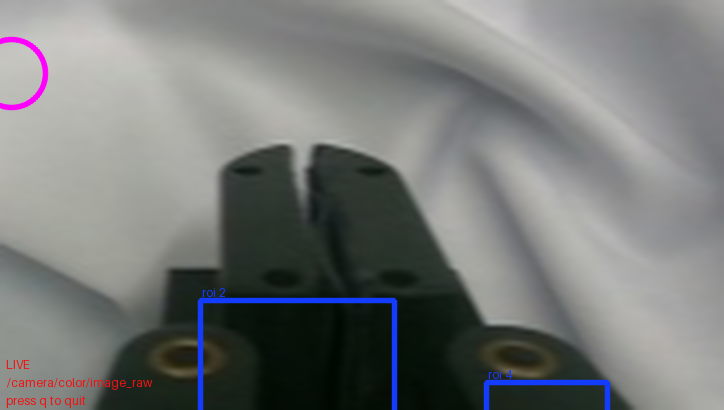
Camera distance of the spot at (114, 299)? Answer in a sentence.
It's 97 millimetres away.
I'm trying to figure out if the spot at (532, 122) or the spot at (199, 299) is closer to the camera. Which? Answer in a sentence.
The closer one is the spot at (199, 299).
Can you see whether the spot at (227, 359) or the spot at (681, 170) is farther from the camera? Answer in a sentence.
The spot at (681, 170) sits farther back.
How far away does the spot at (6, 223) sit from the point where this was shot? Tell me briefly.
Looks like 98 millimetres.
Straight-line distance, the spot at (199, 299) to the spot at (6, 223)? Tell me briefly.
Around 27 millimetres, point to point.
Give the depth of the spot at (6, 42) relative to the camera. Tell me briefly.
115 millimetres from the camera.
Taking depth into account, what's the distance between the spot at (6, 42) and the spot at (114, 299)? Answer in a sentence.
My estimate is 43 millimetres.
